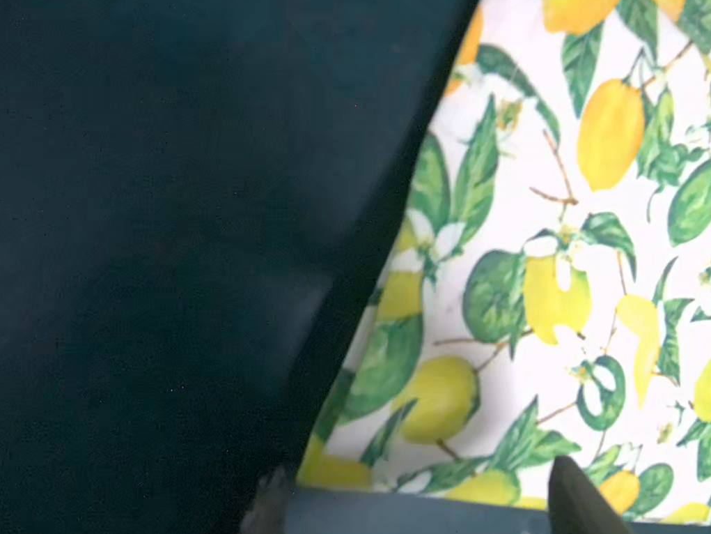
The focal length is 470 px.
- farthest of the surface at (434, 253) and the surface at (123, 28): surface at (434, 253)
- estimated depth of the surface at (508, 97) (centimetres): 8.6
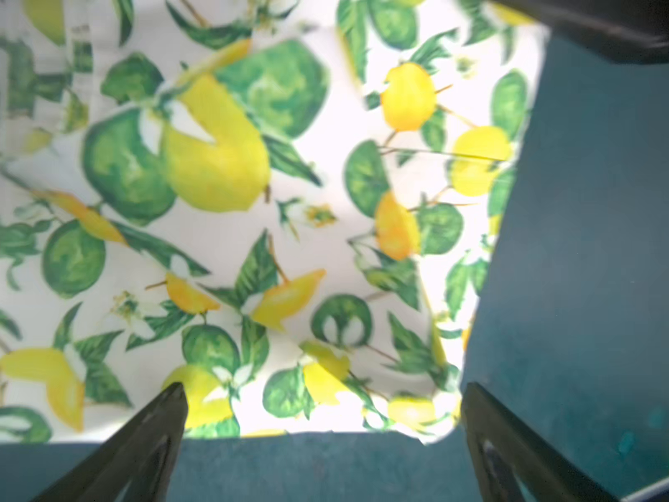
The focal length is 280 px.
- farthest of the surface at (464, 231) and the surface at (118, 485): surface at (464, 231)
- estimated depth of the surface at (478, 215) (centimetres): 12.1
